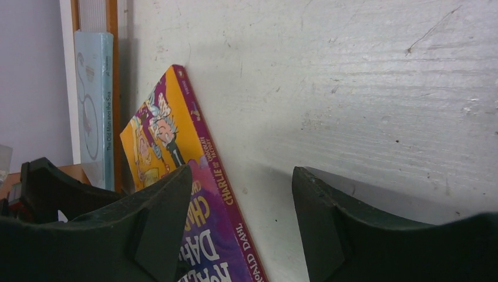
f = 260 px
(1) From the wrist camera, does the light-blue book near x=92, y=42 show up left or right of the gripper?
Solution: Left
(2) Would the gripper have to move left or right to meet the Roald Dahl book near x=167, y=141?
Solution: Left
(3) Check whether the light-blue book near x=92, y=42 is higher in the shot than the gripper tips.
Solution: Yes
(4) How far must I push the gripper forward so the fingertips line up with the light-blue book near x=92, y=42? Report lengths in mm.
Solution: 200 millimeters
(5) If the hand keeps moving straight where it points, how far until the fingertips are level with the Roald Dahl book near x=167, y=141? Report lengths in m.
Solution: 0.069 meters
